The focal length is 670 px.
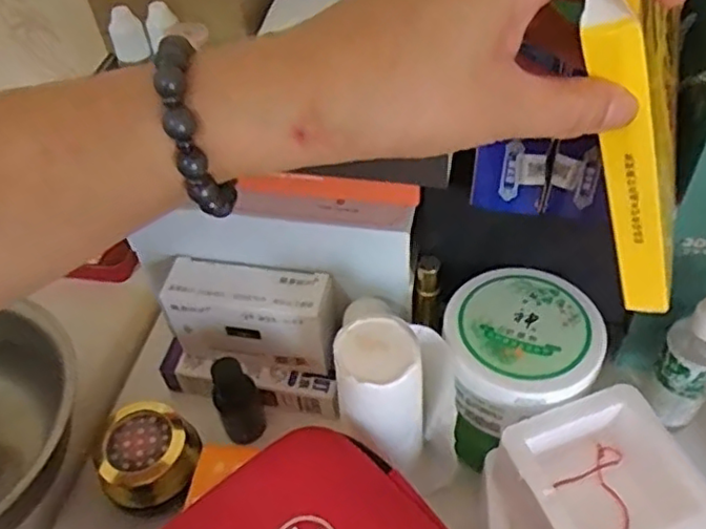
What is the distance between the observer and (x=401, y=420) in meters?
0.40

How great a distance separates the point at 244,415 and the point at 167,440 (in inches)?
2.08

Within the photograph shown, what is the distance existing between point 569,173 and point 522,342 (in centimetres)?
10.4

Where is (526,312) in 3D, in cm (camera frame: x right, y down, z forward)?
(10.7, 2.9, 41.2)

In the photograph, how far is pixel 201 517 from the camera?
0.34 m

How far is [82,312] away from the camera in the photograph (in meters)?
0.59

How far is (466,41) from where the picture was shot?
20.3 centimetres

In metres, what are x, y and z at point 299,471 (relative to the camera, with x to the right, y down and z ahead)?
(-0.028, 0.108, 0.349)

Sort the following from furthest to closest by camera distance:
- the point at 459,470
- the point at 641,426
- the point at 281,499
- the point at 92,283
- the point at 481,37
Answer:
1. the point at 92,283
2. the point at 459,470
3. the point at 641,426
4. the point at 281,499
5. the point at 481,37

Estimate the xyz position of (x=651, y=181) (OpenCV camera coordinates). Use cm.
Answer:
(12.2, -3.4, 27.3)

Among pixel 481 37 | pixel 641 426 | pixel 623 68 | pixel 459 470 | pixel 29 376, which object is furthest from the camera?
pixel 29 376

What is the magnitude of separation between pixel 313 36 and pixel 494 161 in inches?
7.02

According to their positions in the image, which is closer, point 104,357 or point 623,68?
point 623,68

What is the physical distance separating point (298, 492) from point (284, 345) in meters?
0.14

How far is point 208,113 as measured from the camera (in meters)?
0.21

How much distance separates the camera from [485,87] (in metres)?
0.21

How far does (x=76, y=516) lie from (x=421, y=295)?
0.28 m

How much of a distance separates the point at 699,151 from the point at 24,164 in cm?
32.6

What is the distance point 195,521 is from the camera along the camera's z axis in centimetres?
33.4

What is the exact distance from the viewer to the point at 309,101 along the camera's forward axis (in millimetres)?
204

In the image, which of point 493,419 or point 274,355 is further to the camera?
point 274,355

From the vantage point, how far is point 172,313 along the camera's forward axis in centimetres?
45.9

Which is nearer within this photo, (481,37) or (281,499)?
(481,37)
